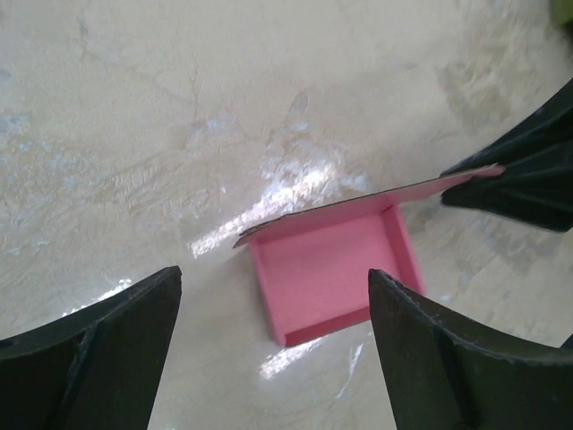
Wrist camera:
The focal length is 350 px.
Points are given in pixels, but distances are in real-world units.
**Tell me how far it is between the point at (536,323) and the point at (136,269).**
approx 14.4 inches

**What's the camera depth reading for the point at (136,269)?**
It's 10.2 inches away.

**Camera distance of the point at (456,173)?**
Close to 9.4 inches.

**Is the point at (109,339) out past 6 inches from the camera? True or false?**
False

